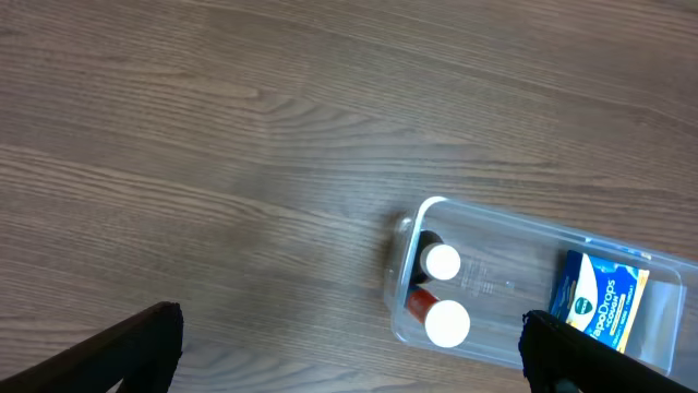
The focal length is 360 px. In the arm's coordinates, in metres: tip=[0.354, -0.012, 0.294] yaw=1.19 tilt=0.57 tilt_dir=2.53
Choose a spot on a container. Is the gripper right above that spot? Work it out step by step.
Container: at (513, 247)
Going straight down, the gripper lands at: (310, 253)
Gap right in the picture ≈ 0.240 m
Gap up in the picture ≈ 0.008 m
Picture right, in the arm's axes = (cos(yaw), sin(yaw)) = (cos(1.19), sin(1.19)) = (0.372, 0.928)
Picture up, in the arm's axes = (-sin(yaw), cos(yaw)) = (-0.928, 0.372)
Move = gap right * picture right + gap up * picture up = 0.240 * (0.372, 0.928) + 0.008 * (-0.928, 0.372) = (0.082, 0.226) m
New position = tip + move = (0.354, -0.012) + (0.082, 0.226) = (0.436, 0.214) m
Distance to move = sqrt(0.082^2 + 0.226^2) = 0.240 m
Lined up (within 0.02 m)? 0.240 >= 0.02, so no
